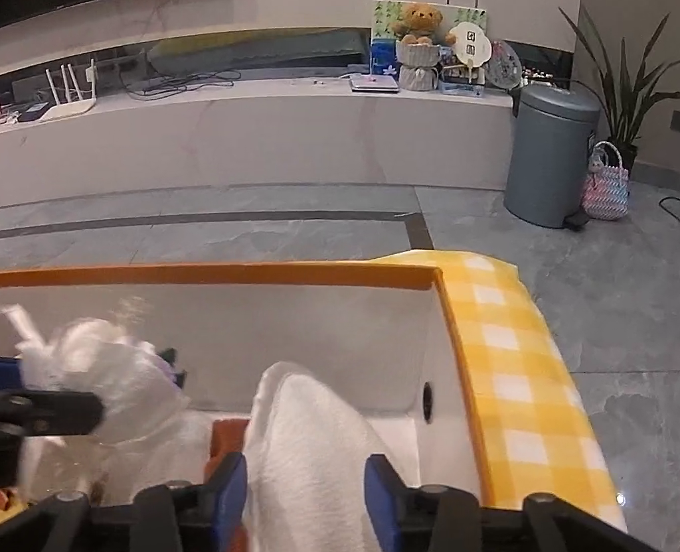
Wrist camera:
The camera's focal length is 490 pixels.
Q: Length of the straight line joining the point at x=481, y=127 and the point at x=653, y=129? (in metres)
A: 0.9 m
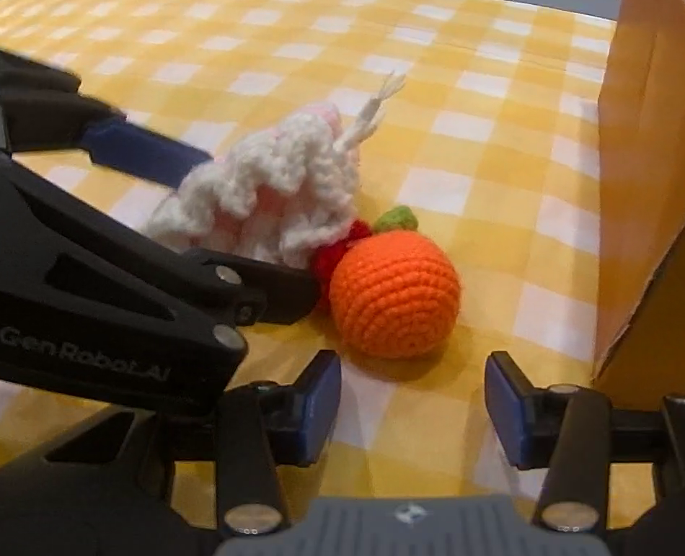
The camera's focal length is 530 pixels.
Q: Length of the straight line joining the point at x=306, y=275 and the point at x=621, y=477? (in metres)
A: 0.1 m
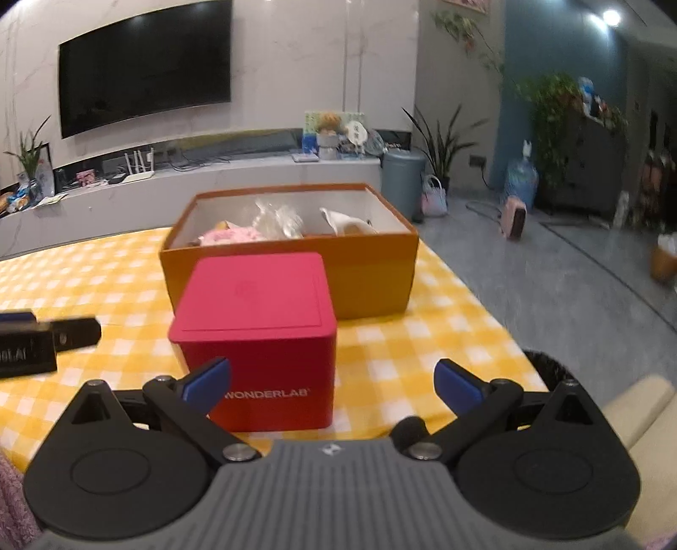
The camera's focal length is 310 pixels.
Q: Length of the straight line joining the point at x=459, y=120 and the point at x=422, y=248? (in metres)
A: 1.9 m
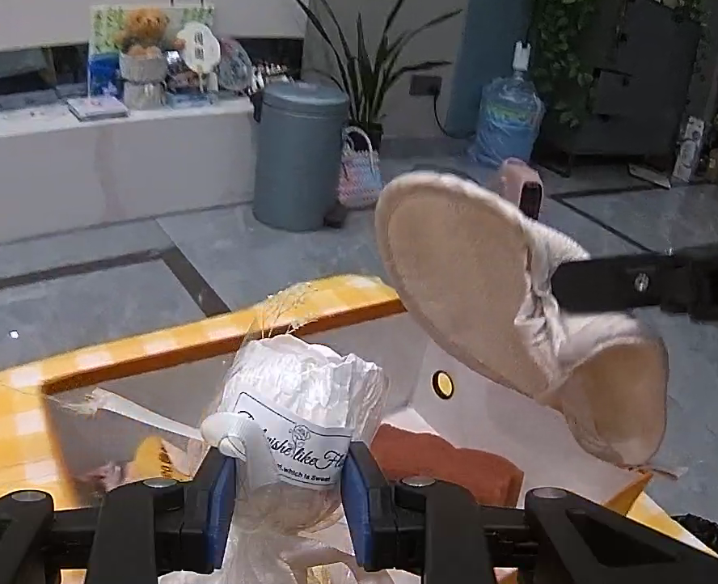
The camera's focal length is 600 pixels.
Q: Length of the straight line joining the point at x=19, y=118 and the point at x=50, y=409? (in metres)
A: 1.4 m
